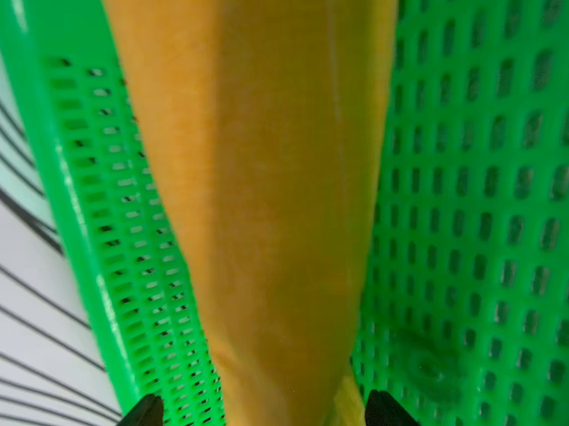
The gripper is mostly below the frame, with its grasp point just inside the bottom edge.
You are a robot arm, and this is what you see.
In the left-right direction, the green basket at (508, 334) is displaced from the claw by 2.8in right.
